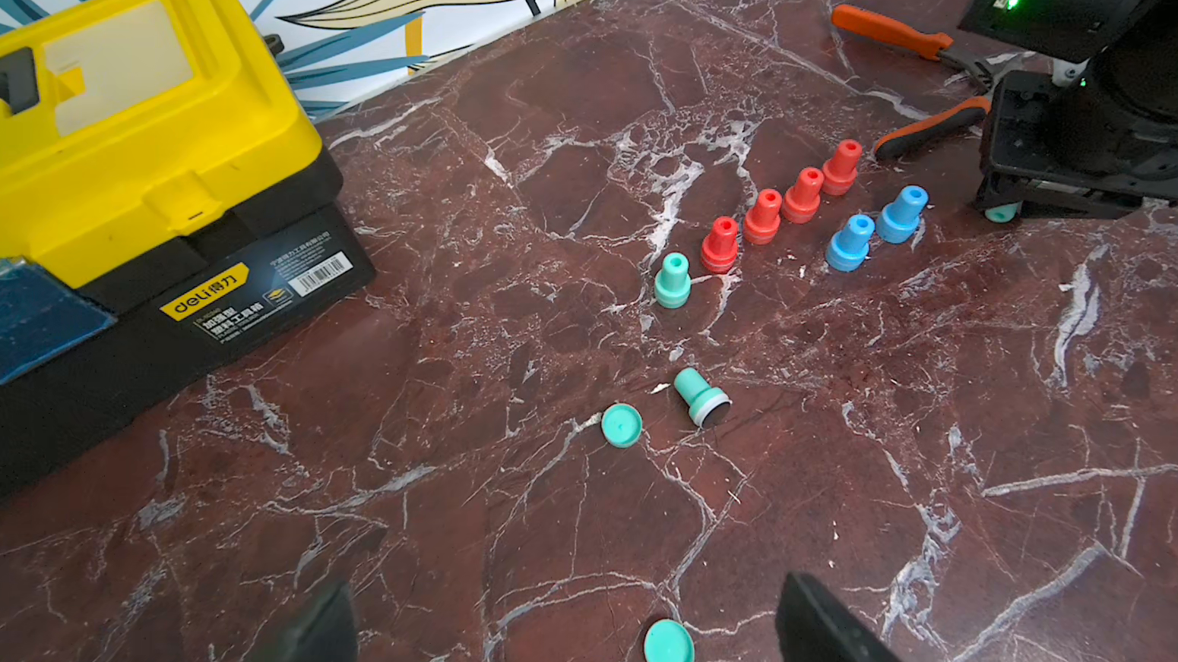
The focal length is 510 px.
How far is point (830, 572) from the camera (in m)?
0.296
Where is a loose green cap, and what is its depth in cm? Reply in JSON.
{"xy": [669, 651], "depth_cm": 28.1}
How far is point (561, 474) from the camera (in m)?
0.334
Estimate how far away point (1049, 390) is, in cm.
33.5
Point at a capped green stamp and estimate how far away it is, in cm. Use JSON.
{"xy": [672, 281], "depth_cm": 36.5}
